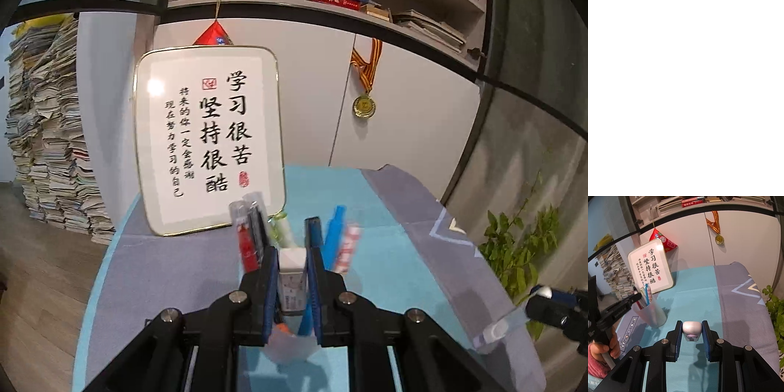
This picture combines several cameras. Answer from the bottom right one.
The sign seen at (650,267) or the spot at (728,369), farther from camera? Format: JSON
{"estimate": "sign seen at (650,267)"}
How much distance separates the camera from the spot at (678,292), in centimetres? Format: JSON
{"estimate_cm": 38.8}
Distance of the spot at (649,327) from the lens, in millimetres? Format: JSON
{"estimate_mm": 293}
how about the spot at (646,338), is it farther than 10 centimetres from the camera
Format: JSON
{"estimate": true}
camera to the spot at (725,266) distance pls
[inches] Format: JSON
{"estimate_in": 17.4}
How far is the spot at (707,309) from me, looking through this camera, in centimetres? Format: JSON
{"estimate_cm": 28.3}
